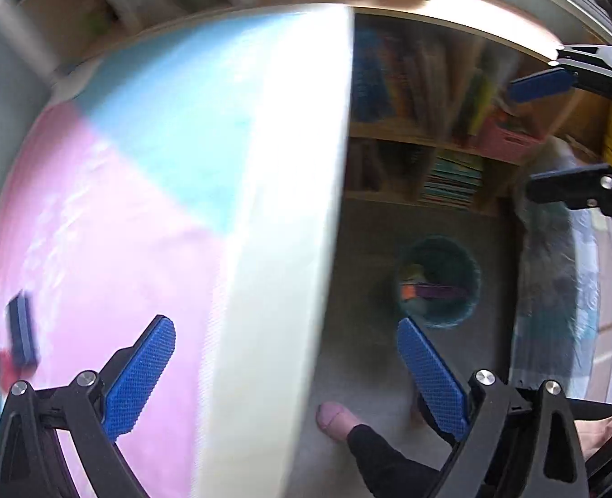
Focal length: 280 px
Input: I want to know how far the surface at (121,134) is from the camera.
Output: 265 mm
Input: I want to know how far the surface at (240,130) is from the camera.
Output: 239 mm
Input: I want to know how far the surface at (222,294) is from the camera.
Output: 197 mm
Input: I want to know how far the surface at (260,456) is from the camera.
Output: 160 mm
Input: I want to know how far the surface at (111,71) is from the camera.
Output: 329 mm
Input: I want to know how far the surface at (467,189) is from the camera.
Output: 827 mm
